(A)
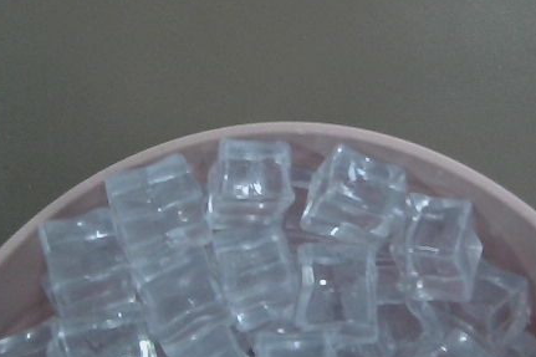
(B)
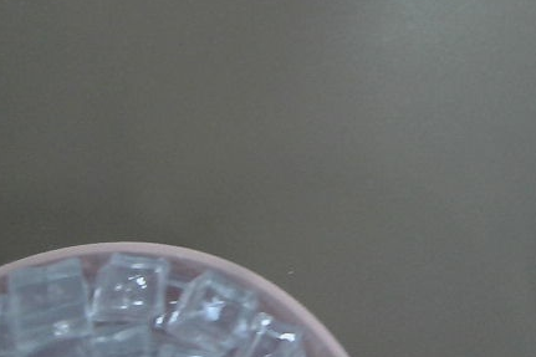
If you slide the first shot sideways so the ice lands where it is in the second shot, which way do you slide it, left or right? left
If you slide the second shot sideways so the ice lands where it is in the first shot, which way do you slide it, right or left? right
